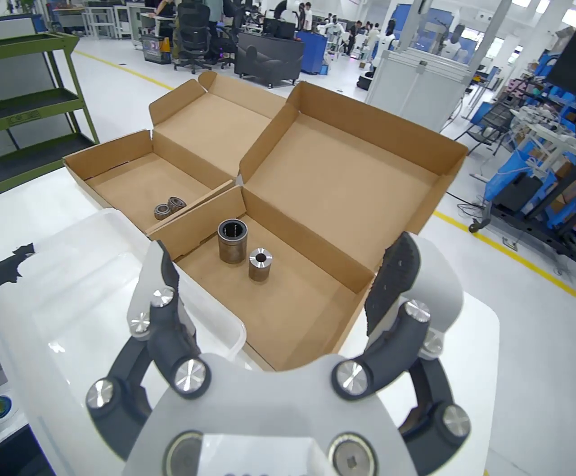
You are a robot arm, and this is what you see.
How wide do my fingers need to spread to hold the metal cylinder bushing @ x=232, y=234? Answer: 1.8 inches.
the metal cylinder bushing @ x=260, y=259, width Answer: 1.4 inches.
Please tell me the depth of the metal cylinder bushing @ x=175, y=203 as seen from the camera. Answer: 17.4 inches.
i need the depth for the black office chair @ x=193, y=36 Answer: 108.7 inches.
